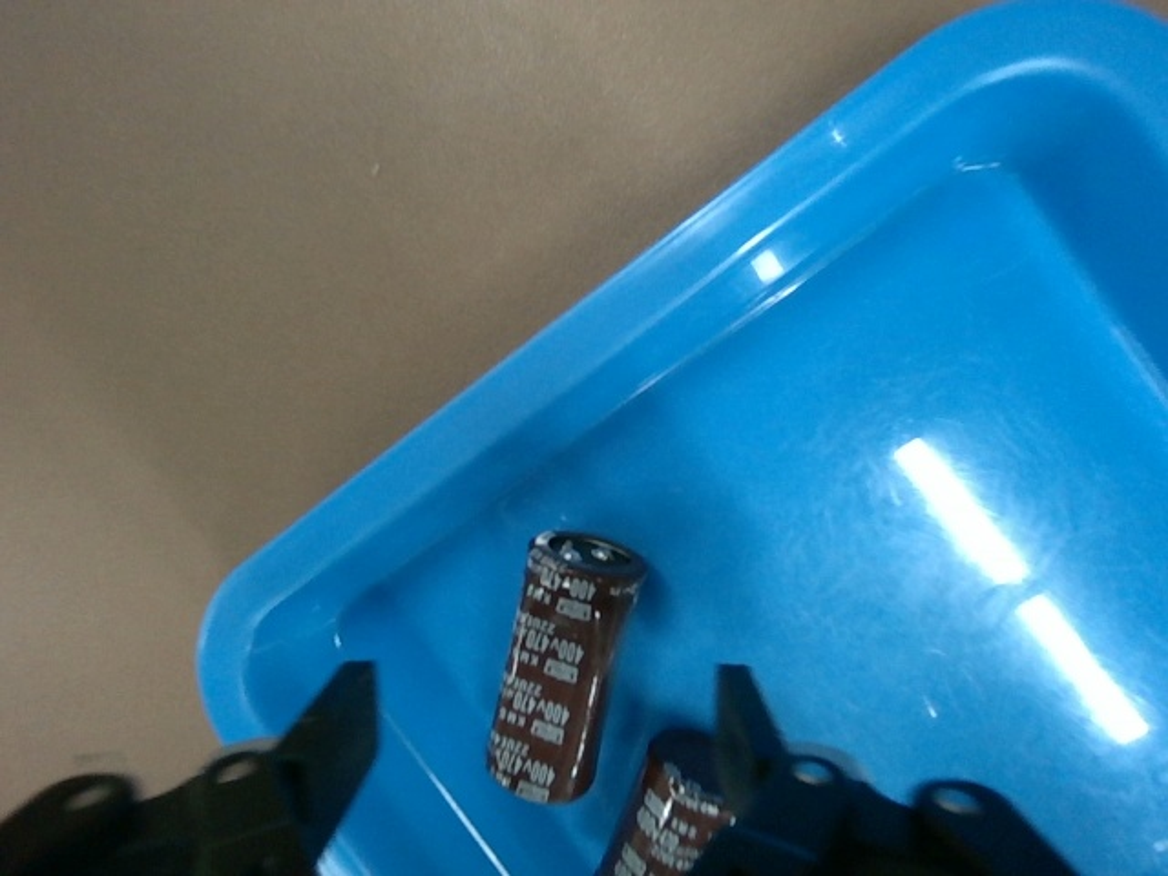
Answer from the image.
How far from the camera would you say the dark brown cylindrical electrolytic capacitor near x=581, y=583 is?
roughly 6.3 in
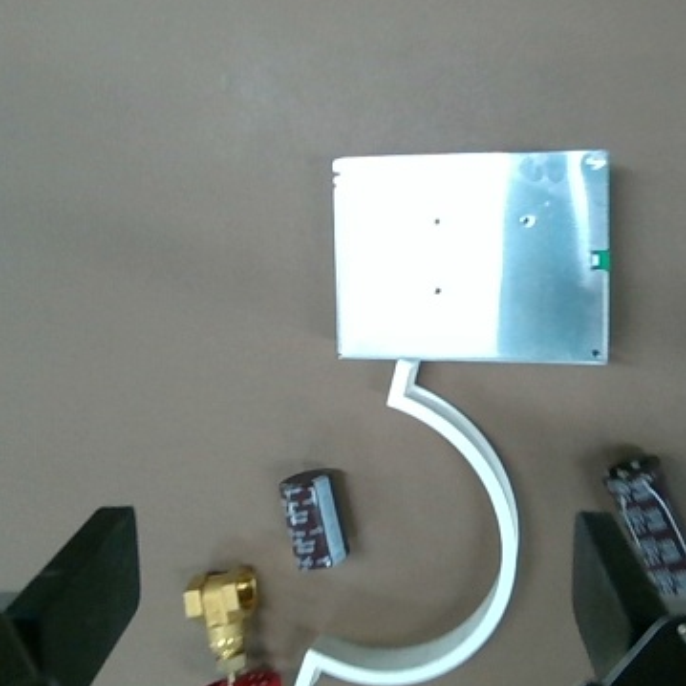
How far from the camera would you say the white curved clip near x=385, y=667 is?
roughly 15.6 in
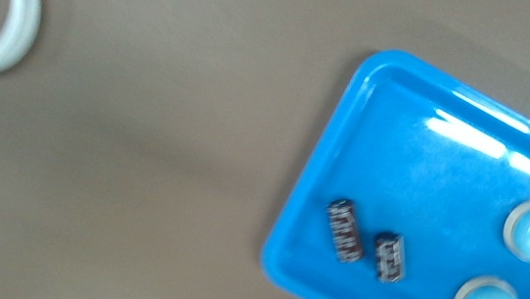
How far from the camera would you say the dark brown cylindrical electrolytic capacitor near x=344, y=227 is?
roughly 15.0 in
